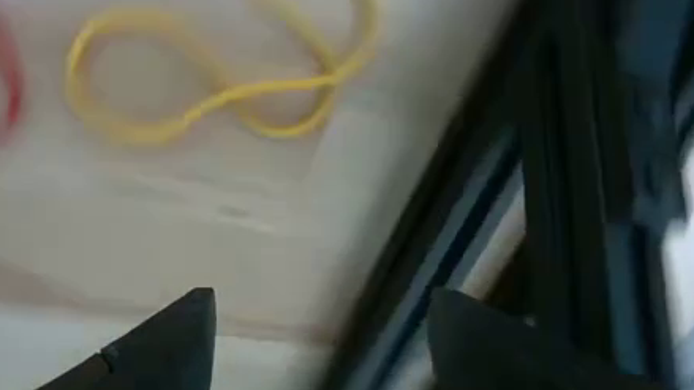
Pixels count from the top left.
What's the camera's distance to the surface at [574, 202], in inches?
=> roughly 4.8 inches
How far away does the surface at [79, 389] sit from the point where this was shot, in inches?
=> roughly 2.3 inches
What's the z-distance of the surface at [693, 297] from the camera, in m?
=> roughly 0.236 meters
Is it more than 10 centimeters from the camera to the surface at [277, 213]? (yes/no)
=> yes
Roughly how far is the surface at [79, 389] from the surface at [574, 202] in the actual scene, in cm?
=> roughly 10.8 centimeters
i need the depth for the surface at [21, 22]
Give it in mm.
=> roughly 111 millimeters
